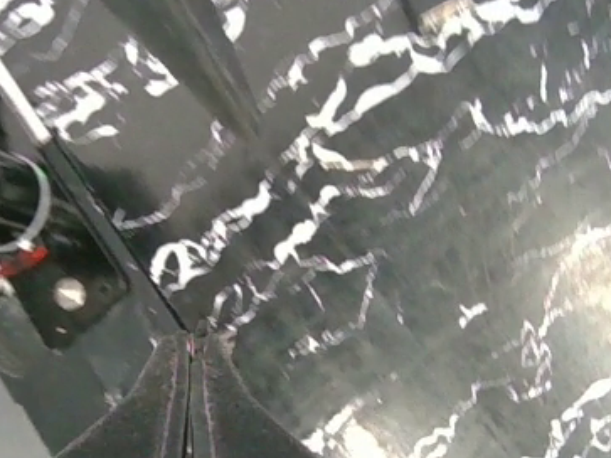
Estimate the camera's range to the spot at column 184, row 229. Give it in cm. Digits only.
44
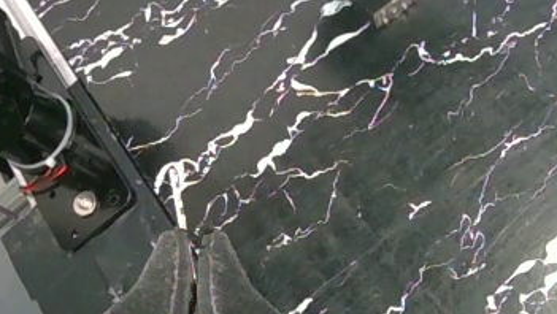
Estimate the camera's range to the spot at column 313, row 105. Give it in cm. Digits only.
48
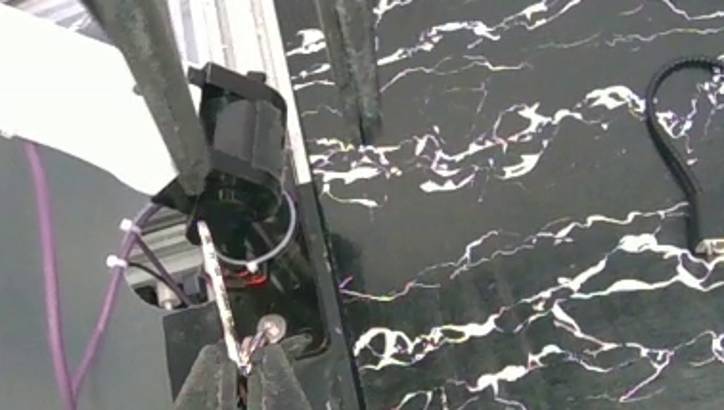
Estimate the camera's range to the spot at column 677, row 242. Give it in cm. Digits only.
52
